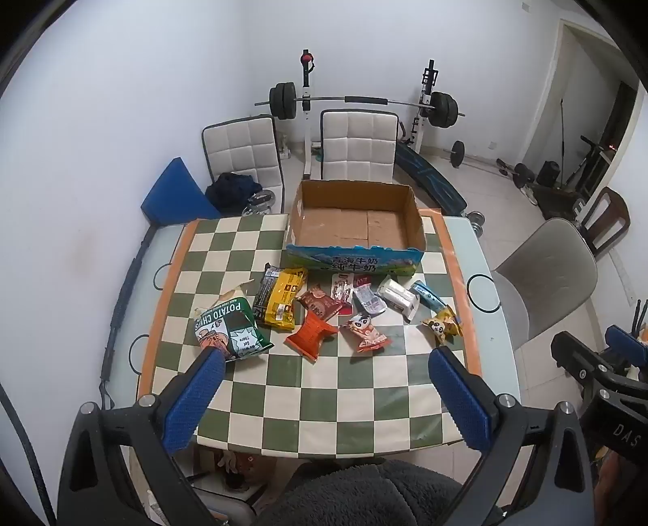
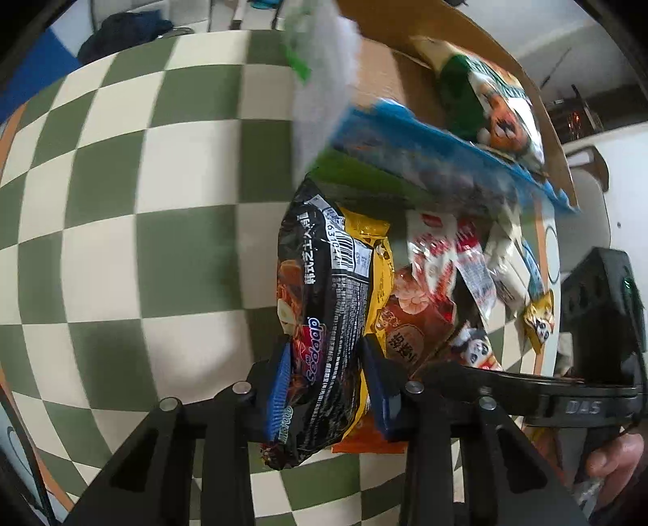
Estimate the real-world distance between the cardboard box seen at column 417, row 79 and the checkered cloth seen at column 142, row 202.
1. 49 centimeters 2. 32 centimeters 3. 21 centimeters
2
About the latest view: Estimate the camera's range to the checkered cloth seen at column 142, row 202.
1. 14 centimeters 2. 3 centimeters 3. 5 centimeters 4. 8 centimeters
1
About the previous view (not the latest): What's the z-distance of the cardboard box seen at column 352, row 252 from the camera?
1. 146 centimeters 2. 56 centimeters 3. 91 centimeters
2
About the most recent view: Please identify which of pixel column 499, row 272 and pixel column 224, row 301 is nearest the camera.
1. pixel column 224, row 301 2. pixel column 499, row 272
1
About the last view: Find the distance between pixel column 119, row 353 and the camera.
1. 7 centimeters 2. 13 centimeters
2
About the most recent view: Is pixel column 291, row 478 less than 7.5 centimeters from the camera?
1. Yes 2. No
2
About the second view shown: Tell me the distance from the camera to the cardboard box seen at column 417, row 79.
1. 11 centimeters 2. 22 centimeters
2
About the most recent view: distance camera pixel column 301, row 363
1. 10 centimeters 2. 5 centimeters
1
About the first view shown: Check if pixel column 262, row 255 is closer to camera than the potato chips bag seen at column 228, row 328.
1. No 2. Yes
1
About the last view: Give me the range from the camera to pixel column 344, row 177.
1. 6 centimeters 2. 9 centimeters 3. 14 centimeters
3
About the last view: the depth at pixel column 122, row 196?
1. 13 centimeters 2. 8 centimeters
1
